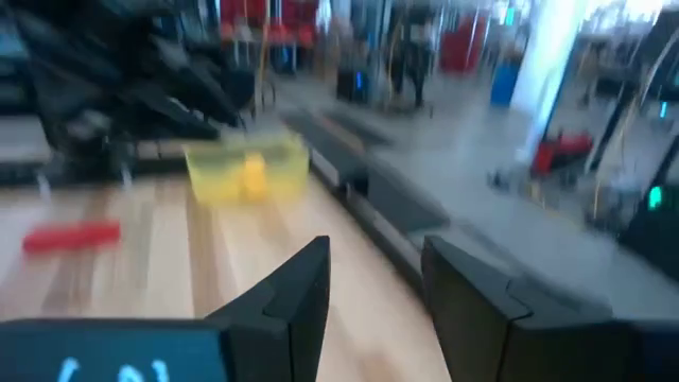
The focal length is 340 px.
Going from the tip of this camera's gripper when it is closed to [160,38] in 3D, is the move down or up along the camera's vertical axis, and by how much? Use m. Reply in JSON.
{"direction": "up", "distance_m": 0.159}

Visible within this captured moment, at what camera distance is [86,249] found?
0.41 metres

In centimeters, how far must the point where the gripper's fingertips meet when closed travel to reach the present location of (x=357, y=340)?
25.4

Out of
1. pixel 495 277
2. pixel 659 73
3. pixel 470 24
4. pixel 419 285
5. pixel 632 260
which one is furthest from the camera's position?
pixel 470 24

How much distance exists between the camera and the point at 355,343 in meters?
0.33

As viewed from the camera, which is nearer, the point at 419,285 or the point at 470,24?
the point at 419,285

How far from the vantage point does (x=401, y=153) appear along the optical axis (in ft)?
11.24

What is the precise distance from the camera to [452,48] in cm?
461.8

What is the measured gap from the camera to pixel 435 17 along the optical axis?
13.953ft

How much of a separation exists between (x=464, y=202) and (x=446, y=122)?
2243 millimetres

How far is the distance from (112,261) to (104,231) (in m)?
0.06

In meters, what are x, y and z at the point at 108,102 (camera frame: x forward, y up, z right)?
(0.301, 0.079, -0.207)

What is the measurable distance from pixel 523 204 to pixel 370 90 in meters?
2.80

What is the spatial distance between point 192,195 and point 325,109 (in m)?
4.10

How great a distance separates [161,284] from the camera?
0.37 metres

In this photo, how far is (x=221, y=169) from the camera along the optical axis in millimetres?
526

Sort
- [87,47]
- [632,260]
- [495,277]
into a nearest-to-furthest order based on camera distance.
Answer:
1. [495,277]
2. [87,47]
3. [632,260]

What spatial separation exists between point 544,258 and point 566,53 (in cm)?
247.7

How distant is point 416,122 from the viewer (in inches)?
176.67

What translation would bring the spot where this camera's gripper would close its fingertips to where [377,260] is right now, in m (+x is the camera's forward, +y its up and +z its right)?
(0.342, -0.069, 0.032)

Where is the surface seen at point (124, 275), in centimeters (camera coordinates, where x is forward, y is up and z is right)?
(37.8, -9.1, -24.2)

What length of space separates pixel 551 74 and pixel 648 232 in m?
2.06

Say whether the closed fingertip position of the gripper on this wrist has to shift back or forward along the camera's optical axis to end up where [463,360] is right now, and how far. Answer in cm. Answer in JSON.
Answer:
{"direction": "back", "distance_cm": 3.3}

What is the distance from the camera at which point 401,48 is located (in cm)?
446.8

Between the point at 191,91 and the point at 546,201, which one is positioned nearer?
the point at 191,91

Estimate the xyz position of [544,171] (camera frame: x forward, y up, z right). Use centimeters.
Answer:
(305.5, 18.9, 177.1)
